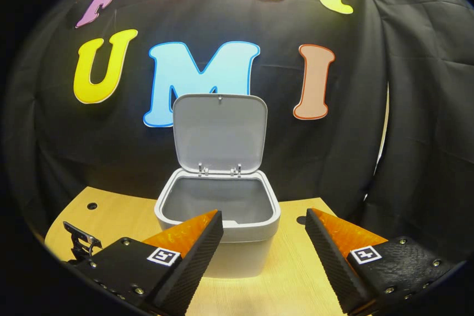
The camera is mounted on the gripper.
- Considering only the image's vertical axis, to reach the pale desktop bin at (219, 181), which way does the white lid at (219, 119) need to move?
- Down.
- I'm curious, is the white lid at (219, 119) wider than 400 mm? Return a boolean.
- False
